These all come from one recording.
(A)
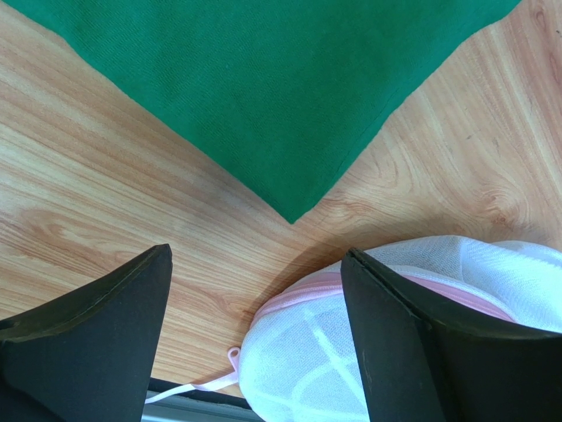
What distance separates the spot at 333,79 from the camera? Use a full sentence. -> The distance from the camera to the spot at 333,79 is 5 in.
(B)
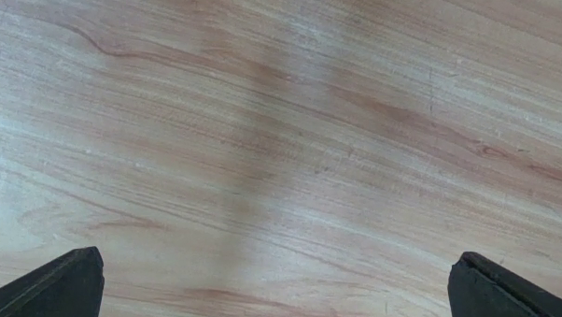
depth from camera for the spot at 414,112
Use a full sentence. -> The spot at 414,112 lies at roughly 9 in from the camera.
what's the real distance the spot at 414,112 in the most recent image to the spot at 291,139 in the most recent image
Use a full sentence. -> The Euclidean distance from the spot at 414,112 in the most recent image to the spot at 291,139 in the most recent image measures 2 in.
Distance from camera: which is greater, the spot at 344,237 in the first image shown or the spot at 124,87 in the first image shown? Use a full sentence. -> From the camera's viewpoint, the farther of the spot at 344,237 in the first image shown and the spot at 124,87 in the first image shown is the spot at 344,237 in the first image shown.
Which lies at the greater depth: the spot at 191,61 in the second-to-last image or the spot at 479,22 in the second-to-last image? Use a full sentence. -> Seen from the camera, of the spot at 191,61 in the second-to-last image and the spot at 479,22 in the second-to-last image the further one is the spot at 479,22 in the second-to-last image.
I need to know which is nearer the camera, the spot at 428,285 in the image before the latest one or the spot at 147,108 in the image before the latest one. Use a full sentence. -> When the spot at 428,285 in the image before the latest one and the spot at 147,108 in the image before the latest one are compared by distance to the camera, the closer is the spot at 147,108 in the image before the latest one.
